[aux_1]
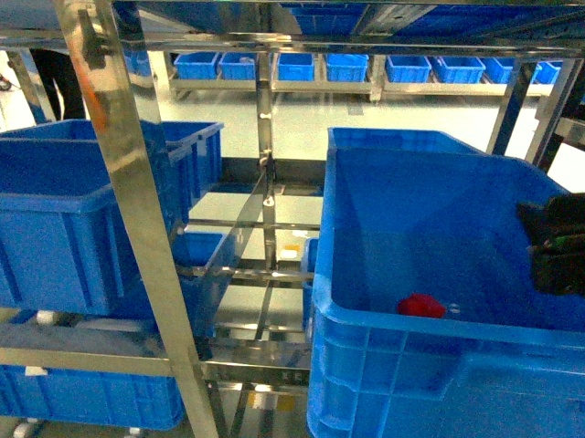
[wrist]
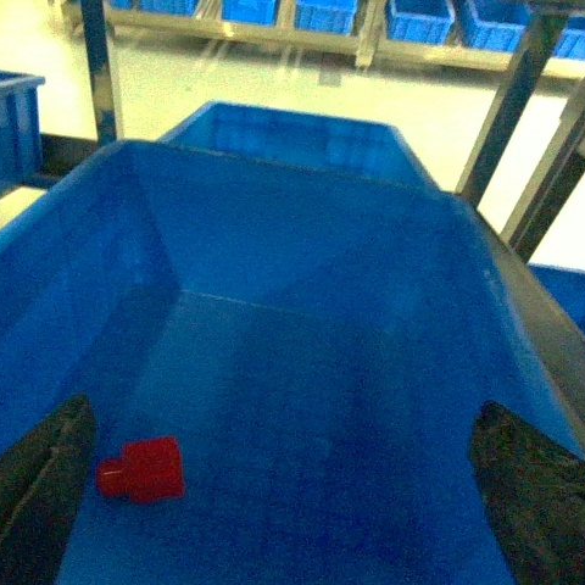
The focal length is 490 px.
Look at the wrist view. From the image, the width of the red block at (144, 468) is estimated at 43 mm.
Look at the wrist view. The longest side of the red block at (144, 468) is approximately 62 mm.
